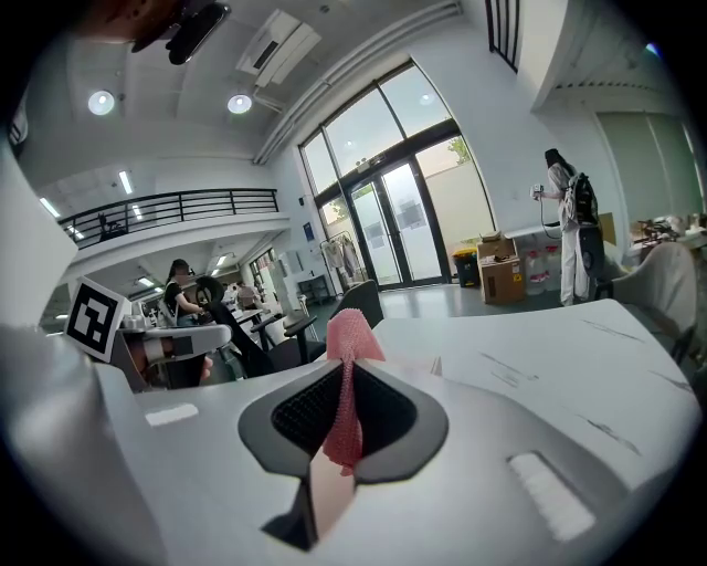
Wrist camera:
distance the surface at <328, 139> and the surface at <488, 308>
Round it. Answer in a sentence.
The vector from the surface at <328, 139> to the surface at <488, 308> has a length of 441 cm.
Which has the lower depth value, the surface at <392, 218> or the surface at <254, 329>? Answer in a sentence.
Checking the surface at <392, 218> against the surface at <254, 329>, the one with less depth is the surface at <254, 329>.
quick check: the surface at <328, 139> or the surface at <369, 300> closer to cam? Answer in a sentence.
Of the surface at <369, 300> and the surface at <328, 139>, the one nearer the lens is the surface at <369, 300>.
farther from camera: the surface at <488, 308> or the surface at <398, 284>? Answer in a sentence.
From the camera's viewpoint, the farther of the surface at <488, 308> and the surface at <398, 284> is the surface at <398, 284>.
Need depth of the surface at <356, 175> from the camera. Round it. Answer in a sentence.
Measured from the camera, the surface at <356, 175> is 307 cm away.
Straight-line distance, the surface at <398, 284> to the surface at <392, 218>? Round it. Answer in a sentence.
The surface at <398, 284> and the surface at <392, 218> sit about 130 cm from each other.
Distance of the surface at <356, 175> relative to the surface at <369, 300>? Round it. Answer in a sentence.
As the crow flies, the surface at <369, 300> to the surface at <356, 175> is 297 cm.
